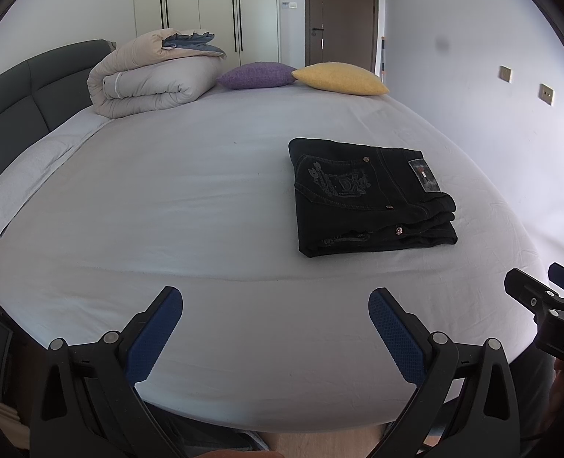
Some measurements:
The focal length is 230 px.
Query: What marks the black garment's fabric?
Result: It has a pale, sketchy design and visible stitching.
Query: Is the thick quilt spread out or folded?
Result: The thick quilt is folded up.
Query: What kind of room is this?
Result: It looks like a bedroom with a large bed.
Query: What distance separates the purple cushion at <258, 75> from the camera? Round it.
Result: 37 inches
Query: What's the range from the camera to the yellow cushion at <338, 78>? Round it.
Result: 34 inches
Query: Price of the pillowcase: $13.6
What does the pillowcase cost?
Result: $13.6
